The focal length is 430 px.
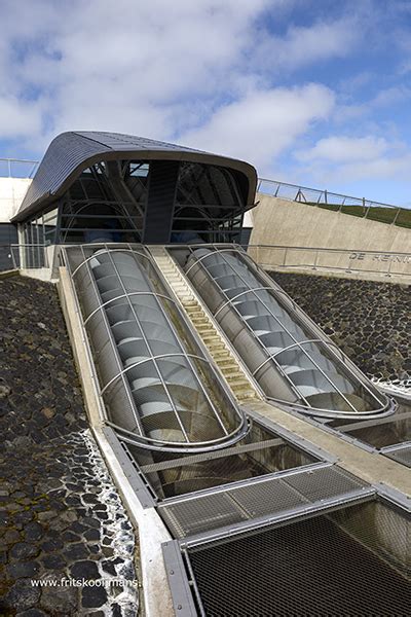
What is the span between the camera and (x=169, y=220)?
16156 millimetres

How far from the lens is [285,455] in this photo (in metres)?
7.70

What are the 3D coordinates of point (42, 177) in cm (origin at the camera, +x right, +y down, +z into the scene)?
(-688, -553, 1827)

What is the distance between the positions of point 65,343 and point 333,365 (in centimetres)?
681

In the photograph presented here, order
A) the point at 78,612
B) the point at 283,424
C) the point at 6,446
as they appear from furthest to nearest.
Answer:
the point at 283,424
the point at 6,446
the point at 78,612

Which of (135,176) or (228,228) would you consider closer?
(135,176)

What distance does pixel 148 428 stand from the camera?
8266 millimetres

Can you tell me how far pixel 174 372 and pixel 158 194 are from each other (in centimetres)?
845

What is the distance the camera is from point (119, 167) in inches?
659

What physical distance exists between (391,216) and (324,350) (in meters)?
12.9

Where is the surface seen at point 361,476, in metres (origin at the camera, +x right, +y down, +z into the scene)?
(2.33, 2.51, 6.47)

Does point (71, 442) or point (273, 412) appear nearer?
point (71, 442)

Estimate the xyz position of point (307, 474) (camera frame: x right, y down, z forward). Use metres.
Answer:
(1.57, 2.55, 6.65)

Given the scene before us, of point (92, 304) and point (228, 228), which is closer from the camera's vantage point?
point (92, 304)

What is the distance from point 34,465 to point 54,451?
59 centimetres

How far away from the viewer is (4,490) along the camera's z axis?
593 cm

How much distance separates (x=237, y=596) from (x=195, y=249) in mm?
12537

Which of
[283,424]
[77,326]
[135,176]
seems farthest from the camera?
[135,176]

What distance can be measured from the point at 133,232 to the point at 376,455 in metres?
13.2

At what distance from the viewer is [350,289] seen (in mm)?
15336

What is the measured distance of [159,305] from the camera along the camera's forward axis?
11586 millimetres

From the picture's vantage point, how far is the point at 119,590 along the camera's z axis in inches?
169

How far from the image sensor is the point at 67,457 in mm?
7180
